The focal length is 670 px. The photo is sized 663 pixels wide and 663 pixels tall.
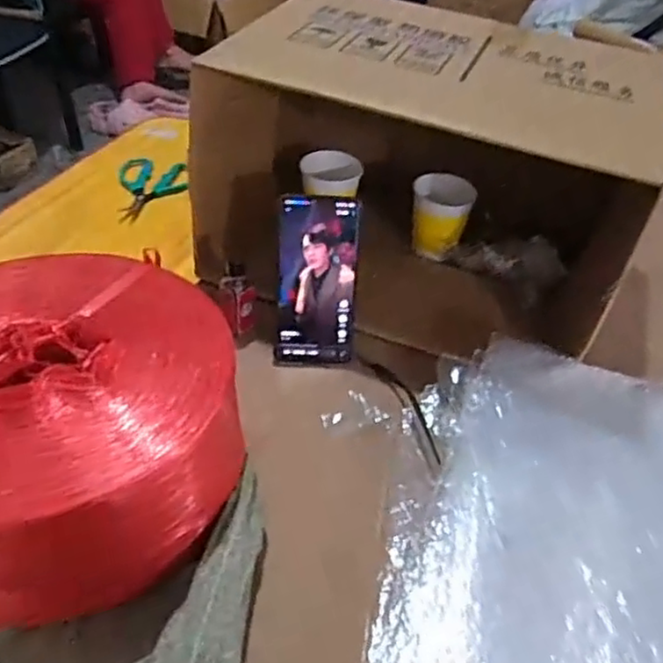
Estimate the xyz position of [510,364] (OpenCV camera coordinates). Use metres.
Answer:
(0.168, 0.031, 0.625)

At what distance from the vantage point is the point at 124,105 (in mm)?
2645

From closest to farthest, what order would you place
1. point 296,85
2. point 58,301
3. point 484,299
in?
point 58,301, point 296,85, point 484,299

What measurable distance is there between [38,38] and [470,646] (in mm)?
2331

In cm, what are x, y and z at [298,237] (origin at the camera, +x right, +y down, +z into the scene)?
(-3.1, -8.8, 62.3)

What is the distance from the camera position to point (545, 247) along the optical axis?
708mm

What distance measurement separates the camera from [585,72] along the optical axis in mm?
635

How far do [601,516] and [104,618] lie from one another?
0.383 metres

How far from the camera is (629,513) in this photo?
0.542 m

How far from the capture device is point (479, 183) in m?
0.776

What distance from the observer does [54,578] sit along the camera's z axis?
0.459 metres

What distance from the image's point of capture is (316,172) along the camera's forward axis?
2.514 ft

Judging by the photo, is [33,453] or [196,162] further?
[196,162]

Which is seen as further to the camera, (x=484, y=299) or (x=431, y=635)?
(x=484, y=299)

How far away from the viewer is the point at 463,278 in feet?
2.482

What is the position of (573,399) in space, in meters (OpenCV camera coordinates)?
(0.223, 0.063, 0.611)

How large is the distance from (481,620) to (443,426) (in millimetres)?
170

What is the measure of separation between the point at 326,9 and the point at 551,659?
649 millimetres

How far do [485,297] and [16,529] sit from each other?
0.510 m

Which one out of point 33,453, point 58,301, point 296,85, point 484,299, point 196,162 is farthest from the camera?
point 484,299

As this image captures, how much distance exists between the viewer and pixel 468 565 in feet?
1.612

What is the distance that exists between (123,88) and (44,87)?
30.7cm

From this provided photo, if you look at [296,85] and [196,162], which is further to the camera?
[196,162]
